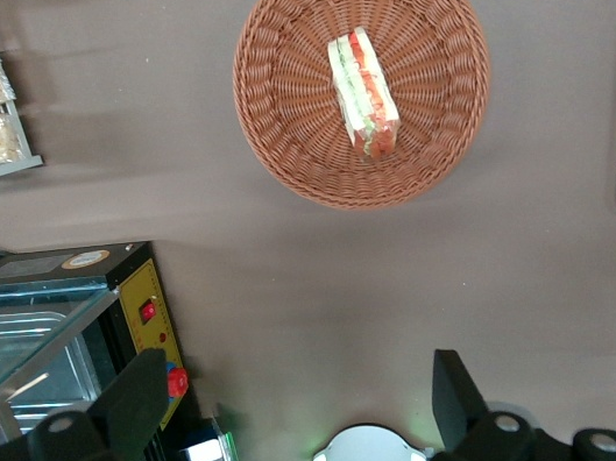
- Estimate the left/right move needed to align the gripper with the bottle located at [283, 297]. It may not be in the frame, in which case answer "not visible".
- not visible
